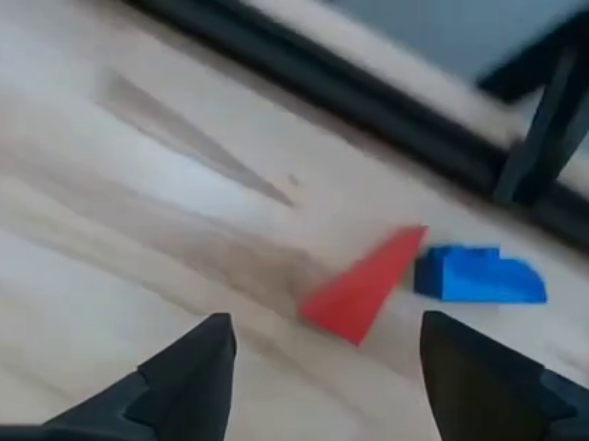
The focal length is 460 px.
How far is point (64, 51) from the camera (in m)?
0.215
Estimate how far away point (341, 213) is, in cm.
22.4
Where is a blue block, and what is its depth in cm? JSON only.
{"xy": [478, 275], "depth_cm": 19.9}
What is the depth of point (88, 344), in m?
0.216
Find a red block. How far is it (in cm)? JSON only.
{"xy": [365, 289], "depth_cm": 22.3}
